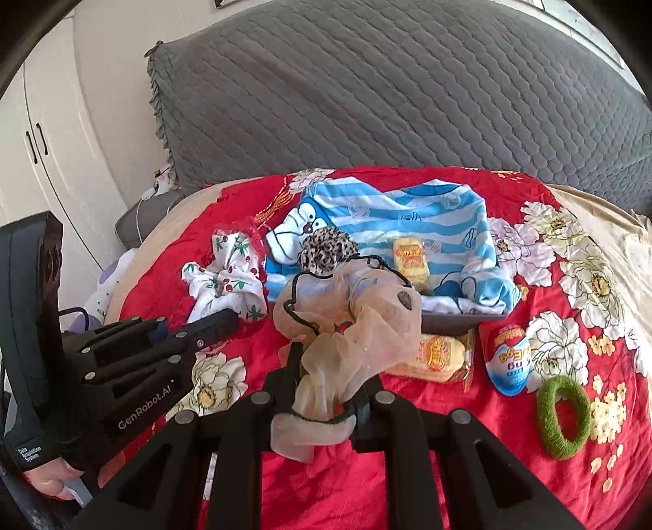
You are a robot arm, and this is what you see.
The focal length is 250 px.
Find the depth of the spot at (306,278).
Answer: 12.2 cm
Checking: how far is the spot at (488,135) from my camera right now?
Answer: 46.2 cm
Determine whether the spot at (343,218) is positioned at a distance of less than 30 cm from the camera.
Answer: no
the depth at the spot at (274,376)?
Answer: 9.1 cm
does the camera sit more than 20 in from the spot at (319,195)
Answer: no
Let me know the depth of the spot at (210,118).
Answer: 56.5 cm
